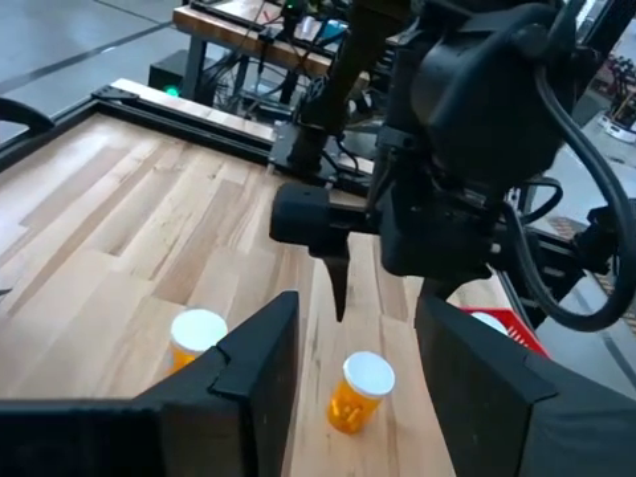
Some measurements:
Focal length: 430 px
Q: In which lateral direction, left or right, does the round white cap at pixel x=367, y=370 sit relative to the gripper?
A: right
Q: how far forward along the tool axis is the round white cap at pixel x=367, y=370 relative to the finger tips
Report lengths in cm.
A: 21.7
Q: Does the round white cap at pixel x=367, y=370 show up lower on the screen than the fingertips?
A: yes
